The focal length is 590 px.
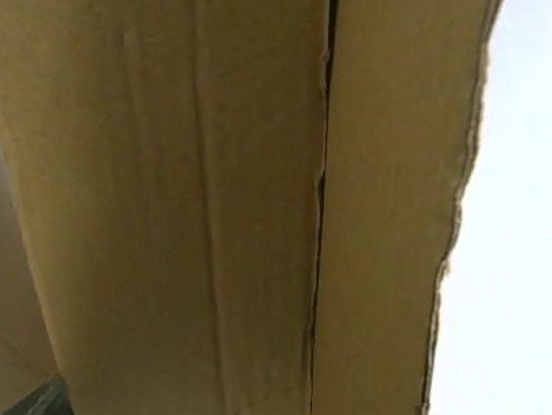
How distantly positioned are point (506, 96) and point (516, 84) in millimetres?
14

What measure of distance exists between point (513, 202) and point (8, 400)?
50.3cm

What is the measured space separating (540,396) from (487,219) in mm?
170

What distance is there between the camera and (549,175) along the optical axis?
1.929 ft

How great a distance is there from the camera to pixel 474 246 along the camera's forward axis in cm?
59.8

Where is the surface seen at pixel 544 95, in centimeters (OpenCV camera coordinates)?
(25.3, -10.5, 60.5)

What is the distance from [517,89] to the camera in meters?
0.614

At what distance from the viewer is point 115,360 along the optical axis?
0.365 ft

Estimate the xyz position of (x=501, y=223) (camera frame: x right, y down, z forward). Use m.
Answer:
(0.213, 0.017, 0.594)

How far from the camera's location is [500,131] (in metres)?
0.613

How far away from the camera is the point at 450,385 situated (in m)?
0.578

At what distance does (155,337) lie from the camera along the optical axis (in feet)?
0.360

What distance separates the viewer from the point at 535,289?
0.570m
